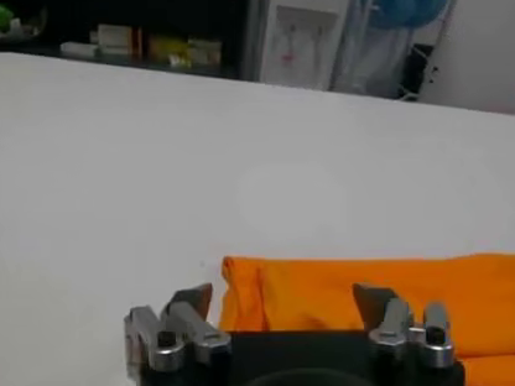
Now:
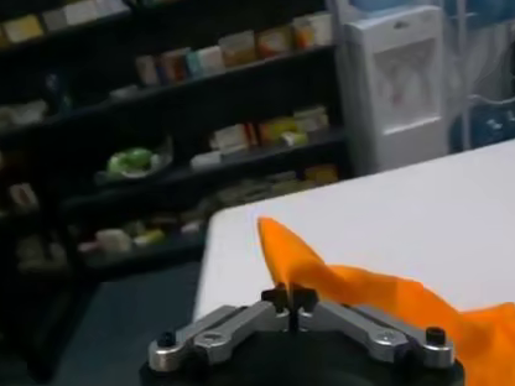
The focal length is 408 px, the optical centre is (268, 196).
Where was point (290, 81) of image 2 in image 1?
[196, 4]
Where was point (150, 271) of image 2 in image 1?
out of view
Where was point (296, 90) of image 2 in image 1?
[199, 17]
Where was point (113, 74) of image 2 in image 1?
out of view
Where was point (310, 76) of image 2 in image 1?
[217, 7]
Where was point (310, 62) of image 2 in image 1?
out of view
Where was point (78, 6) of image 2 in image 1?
out of view
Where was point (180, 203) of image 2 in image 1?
hidden
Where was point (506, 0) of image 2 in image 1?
[408, 6]
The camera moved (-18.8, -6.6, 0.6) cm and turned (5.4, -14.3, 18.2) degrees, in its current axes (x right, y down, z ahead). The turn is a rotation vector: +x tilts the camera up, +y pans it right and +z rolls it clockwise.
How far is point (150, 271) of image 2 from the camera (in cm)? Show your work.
Match in image 1: out of view, so can't triangulate
Estimated depth ≈ 206.4 cm
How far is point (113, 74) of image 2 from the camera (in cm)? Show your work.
Match in image 1: out of view, so can't triangulate
Estimated depth ≈ 186.7 cm
